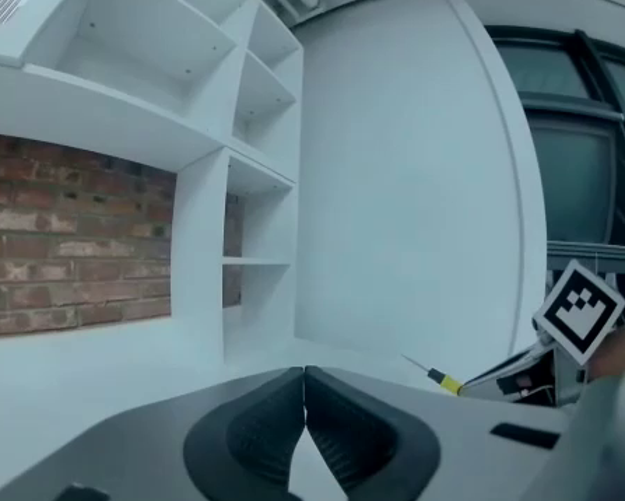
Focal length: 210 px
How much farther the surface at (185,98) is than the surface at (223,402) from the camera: 45.9 centimeters.
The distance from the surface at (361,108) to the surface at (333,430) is 114.4 centimeters.
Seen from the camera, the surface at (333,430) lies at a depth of 7.6 centimeters.
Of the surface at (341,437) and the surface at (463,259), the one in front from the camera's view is the surface at (341,437).
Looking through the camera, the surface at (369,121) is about 88.4 centimeters away.
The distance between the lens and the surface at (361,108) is 90.4 centimeters.
